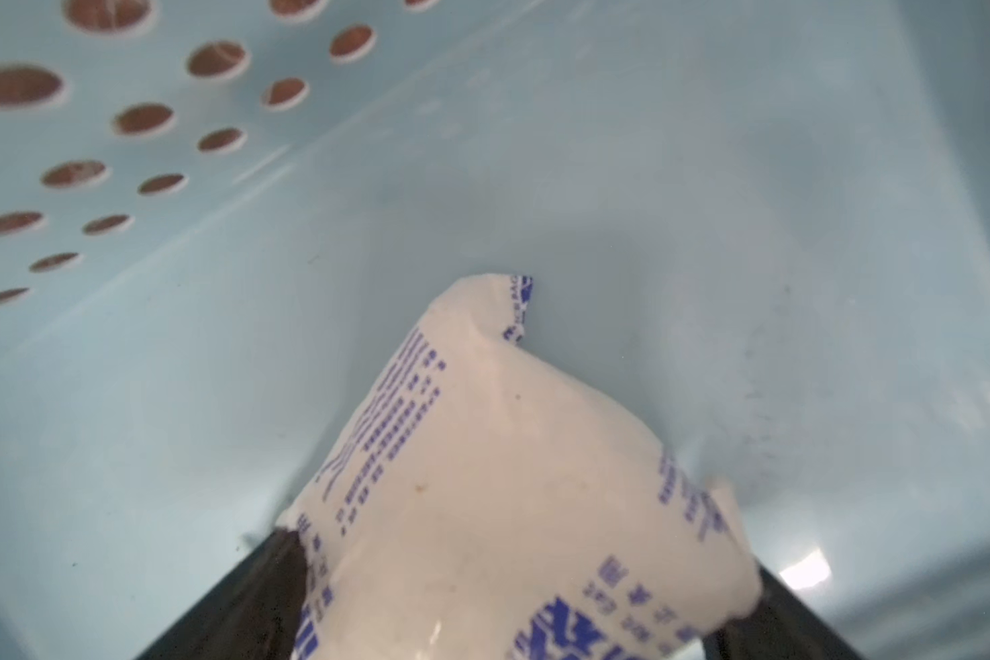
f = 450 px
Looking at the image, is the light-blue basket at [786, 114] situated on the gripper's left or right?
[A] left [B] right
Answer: [B] right
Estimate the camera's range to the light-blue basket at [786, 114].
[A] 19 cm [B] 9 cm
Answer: [B] 9 cm
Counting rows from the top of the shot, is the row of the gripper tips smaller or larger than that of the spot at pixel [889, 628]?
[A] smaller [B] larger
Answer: [A] smaller
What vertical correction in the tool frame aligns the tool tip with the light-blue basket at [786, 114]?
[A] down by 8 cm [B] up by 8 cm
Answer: [B] up by 8 cm
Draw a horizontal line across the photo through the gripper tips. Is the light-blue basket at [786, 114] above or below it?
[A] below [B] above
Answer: [B] above
